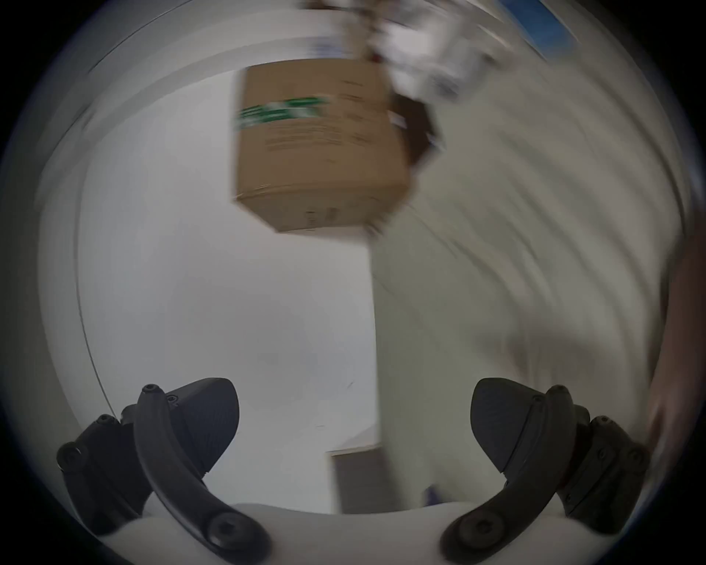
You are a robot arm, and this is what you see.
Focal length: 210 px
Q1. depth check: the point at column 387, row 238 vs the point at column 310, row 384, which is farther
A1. the point at column 310, row 384

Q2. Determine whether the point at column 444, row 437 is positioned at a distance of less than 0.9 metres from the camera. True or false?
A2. true

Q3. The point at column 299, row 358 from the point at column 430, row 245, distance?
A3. 0.975 metres

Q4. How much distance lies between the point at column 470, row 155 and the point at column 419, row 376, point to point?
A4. 0.614 metres

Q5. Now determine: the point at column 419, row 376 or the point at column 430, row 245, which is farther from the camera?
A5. the point at column 419, row 376

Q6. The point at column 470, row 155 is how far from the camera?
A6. 0.301 metres

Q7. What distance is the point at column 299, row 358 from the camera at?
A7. 1.143 metres

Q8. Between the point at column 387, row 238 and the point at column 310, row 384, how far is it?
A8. 0.967 metres

